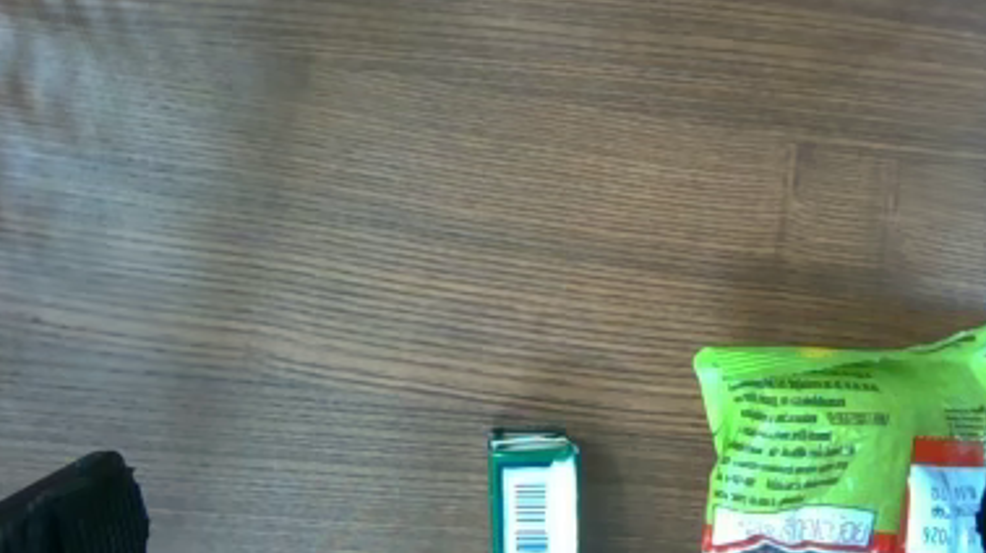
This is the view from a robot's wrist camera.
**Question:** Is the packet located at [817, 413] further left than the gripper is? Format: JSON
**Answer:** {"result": false}

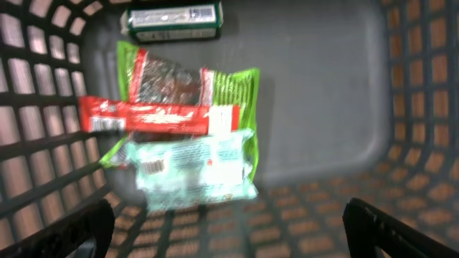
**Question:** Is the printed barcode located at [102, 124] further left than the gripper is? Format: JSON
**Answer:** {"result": true}

